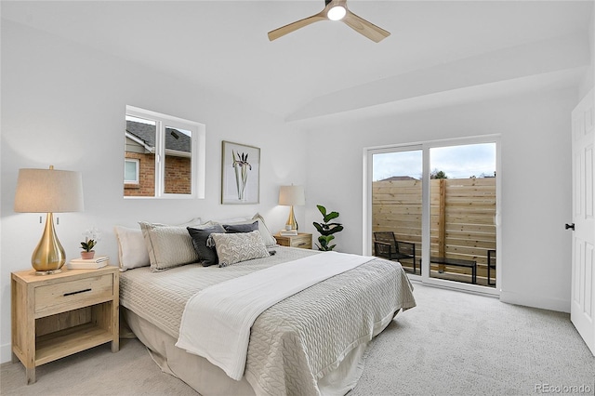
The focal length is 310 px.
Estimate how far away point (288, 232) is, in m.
4.42
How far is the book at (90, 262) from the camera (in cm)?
231.1
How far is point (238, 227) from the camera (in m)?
3.26
